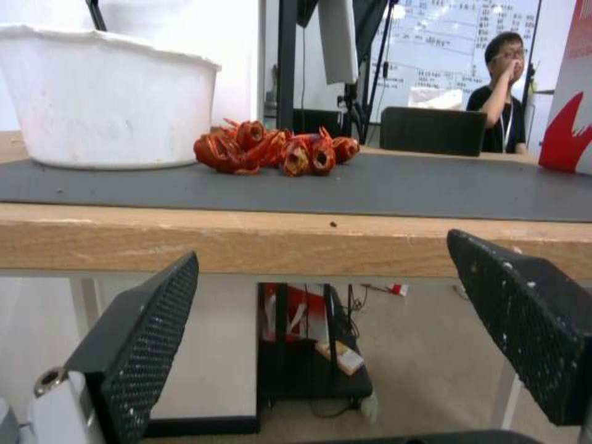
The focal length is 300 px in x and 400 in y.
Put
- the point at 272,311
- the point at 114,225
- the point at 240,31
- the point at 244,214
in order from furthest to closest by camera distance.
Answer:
the point at 272,311 → the point at 240,31 → the point at 244,214 → the point at 114,225

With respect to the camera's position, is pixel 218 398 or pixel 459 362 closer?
pixel 218 398

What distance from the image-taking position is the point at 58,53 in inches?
9.69

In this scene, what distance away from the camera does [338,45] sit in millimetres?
1372

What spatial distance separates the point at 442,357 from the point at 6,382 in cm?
167.3

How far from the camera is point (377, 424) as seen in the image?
3.523 ft

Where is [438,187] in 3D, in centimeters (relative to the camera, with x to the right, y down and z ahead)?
(14.7, -2.8, 30.8)

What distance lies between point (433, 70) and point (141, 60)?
2.853m

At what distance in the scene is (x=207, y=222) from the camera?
179 millimetres

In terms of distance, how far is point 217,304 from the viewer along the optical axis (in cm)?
91.7

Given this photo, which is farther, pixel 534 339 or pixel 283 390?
pixel 283 390

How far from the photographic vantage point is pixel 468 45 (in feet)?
8.463

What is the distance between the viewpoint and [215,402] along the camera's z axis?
3.254 ft

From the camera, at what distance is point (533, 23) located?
2543 millimetres

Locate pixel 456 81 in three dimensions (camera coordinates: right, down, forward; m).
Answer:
(1.424, -0.957, 2.645)

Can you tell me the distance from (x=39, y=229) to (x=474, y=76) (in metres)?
3.179

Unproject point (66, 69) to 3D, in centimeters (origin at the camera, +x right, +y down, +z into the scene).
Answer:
(-19.4, -9.8, 25.1)

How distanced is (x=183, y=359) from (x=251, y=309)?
0.256 metres

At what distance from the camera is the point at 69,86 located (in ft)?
0.838

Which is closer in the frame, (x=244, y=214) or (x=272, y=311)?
(x=244, y=214)

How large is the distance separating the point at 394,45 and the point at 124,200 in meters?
2.774

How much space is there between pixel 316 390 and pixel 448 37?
253.9cm

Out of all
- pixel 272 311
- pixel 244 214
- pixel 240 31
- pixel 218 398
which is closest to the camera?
pixel 244 214
